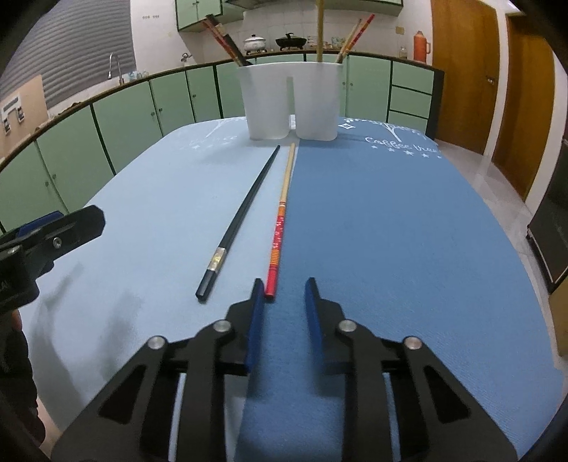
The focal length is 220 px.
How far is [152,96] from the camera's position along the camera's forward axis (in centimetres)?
112.5

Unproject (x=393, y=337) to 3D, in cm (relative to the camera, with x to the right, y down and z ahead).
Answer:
(6.0, 5.8, 10.0)

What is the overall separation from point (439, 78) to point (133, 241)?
2082 millimetres

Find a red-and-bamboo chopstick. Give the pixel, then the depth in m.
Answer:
[280,227], 0.165 m

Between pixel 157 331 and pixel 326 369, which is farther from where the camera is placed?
pixel 157 331

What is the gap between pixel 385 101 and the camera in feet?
4.731

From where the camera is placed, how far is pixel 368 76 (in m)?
1.339

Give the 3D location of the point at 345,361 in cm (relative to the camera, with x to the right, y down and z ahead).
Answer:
(2.0, 4.3, 6.2)

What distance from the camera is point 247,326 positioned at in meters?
0.078

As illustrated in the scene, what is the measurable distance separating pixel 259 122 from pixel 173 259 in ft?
0.800

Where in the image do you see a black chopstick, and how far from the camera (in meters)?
[242,212], 0.180 meters

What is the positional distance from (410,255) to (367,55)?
187.3cm

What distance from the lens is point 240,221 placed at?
17.7 cm

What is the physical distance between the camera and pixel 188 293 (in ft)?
0.421

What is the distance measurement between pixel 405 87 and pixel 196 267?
1.959m

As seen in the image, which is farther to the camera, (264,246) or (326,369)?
(264,246)

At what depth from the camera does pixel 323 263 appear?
0.465 feet

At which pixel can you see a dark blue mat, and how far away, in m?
[391,220], 0.169 m

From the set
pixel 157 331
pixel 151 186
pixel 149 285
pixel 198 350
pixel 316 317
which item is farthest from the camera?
pixel 151 186

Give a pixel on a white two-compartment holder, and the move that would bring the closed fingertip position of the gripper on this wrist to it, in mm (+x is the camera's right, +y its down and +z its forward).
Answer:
(268, 103), offset (-24, -223, 146)

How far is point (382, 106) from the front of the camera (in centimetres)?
147.9
